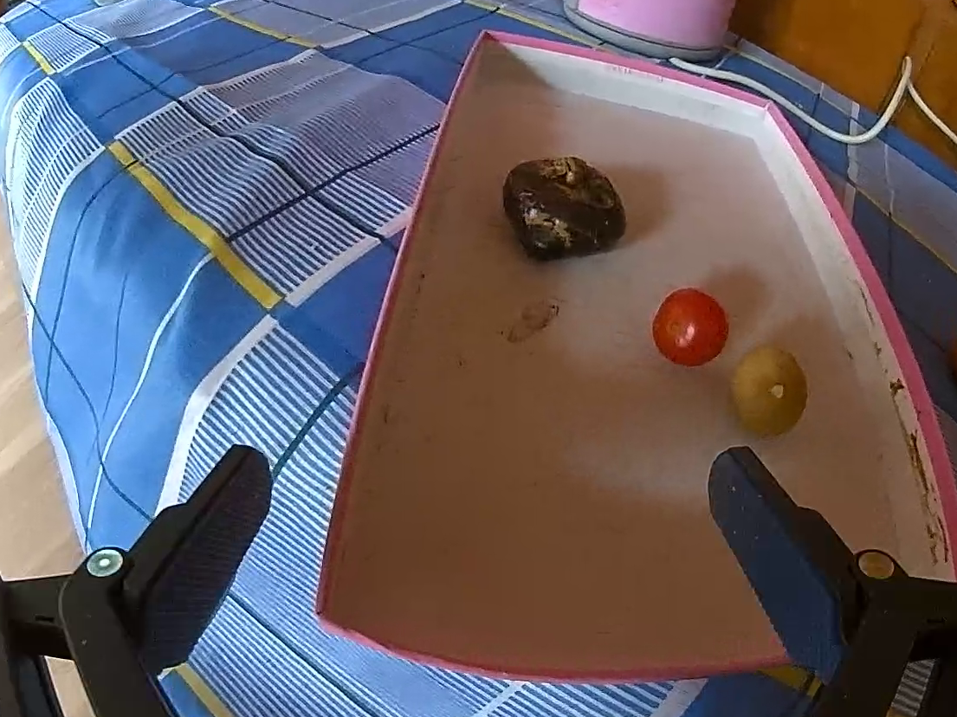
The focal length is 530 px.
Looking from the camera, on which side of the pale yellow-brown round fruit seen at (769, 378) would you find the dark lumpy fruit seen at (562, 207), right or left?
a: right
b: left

b

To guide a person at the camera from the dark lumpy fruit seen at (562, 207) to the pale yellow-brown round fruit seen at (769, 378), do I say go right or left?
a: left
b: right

b

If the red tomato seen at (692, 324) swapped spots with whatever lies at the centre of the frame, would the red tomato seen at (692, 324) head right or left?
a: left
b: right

a

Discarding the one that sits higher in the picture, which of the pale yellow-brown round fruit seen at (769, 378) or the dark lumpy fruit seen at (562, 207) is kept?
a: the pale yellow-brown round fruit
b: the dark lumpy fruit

a

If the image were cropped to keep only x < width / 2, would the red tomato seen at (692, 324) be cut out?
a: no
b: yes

b

